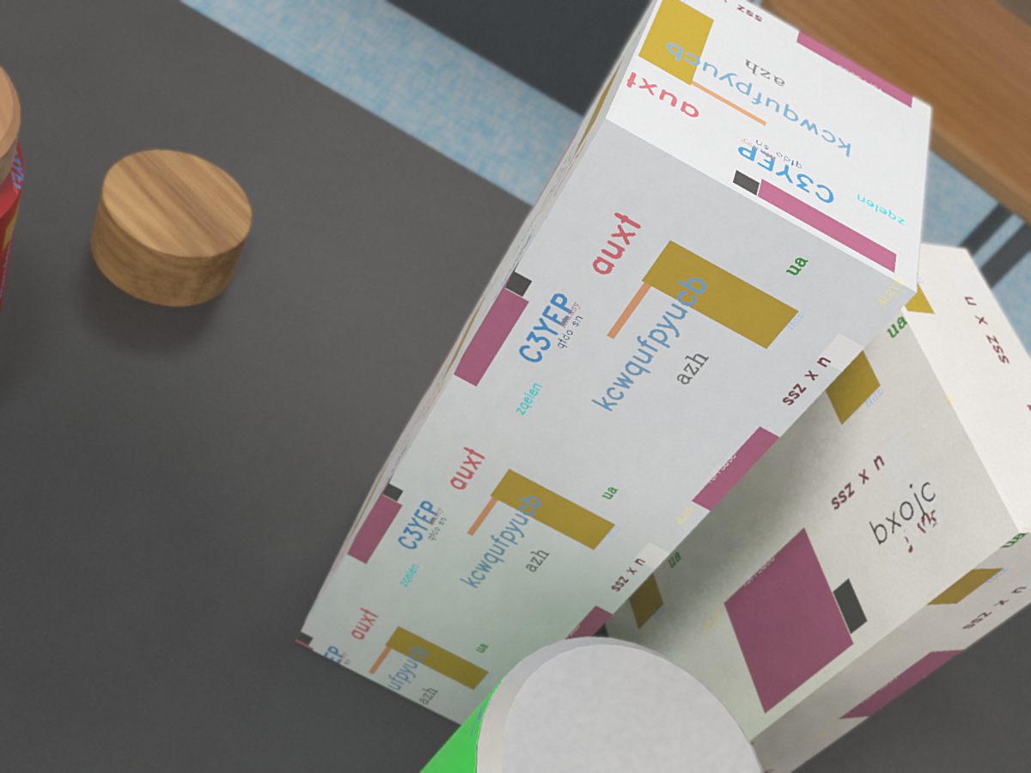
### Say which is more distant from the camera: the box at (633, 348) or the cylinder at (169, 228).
The cylinder lies farther out.

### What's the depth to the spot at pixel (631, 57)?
0.262 m.

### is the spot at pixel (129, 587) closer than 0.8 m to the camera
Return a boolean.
true

